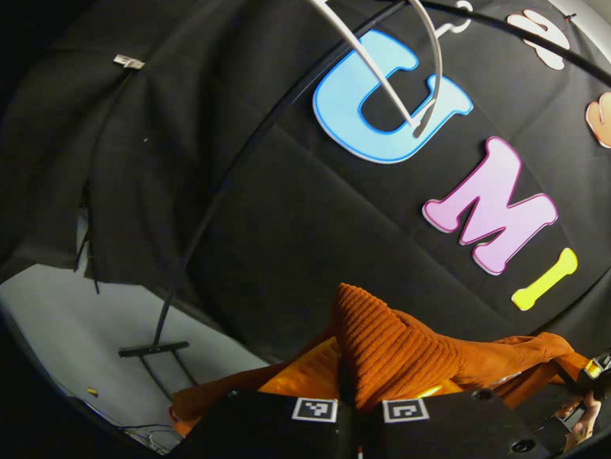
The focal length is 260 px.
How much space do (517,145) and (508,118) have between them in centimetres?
8.0

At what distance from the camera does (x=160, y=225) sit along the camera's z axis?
76.7 centimetres

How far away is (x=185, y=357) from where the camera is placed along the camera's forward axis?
82.6 centimetres

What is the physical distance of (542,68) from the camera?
0.306 meters

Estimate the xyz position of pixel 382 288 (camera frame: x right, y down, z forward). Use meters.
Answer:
(0.211, 0.192, 0.676)

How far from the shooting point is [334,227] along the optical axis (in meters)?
0.629

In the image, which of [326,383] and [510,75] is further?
[510,75]

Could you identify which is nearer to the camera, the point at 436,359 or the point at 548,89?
the point at 436,359

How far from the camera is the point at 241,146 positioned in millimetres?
596

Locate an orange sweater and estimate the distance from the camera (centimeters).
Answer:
(400,348), 9.3 centimeters

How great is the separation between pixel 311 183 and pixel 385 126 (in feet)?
0.742

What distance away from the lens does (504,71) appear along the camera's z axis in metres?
0.356

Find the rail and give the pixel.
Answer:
(567, 61)

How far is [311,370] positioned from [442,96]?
60.2 cm

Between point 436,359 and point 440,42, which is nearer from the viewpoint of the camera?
point 436,359

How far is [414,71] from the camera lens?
42.4 centimetres

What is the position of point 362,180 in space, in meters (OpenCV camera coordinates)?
(0.129, -0.127, 0.562)

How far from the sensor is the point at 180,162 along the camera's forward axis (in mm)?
650

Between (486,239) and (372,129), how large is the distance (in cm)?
44.7
